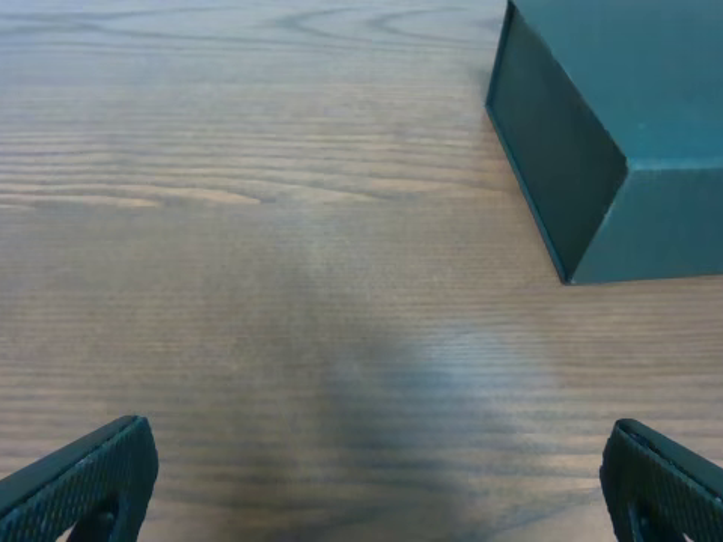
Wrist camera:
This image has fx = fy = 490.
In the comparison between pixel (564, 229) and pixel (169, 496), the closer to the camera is pixel (169, 496).
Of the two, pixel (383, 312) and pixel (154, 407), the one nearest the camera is pixel (154, 407).
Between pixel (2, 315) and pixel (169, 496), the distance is 137 mm.
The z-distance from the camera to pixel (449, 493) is 202 mm.
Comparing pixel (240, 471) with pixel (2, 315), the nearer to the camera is pixel (240, 471).
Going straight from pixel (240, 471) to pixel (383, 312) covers 103 mm.
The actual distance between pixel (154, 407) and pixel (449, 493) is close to 136 mm.
